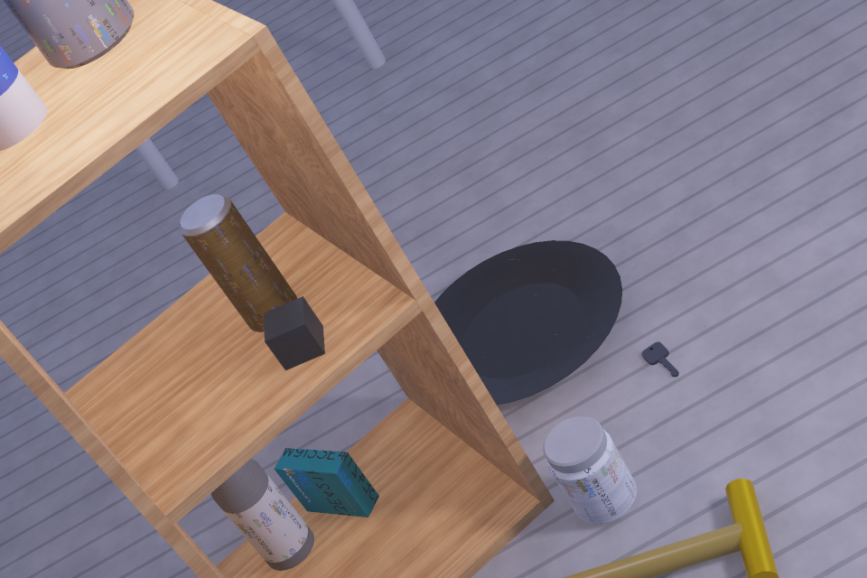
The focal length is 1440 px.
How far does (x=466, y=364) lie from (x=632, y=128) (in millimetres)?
636

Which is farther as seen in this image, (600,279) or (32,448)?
(32,448)

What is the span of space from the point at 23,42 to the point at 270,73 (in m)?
2.022

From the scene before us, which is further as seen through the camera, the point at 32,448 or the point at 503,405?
the point at 32,448

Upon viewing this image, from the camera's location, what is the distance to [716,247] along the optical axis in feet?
5.365

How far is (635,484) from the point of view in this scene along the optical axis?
142.6cm

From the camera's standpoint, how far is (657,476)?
1.434 m

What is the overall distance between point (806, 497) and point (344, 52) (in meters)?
1.270

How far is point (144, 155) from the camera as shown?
224.1cm

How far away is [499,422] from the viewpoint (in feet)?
4.558

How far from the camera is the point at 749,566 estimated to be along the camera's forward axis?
1.282 meters

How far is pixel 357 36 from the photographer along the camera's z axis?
7.337ft

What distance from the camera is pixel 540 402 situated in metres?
1.580

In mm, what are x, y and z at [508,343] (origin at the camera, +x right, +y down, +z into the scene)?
(87, 63, 1665)

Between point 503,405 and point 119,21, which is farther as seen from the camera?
point 503,405

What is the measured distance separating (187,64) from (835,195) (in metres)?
0.809

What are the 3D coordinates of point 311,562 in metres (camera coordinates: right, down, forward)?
(-0.130, 0.291, 1.537)
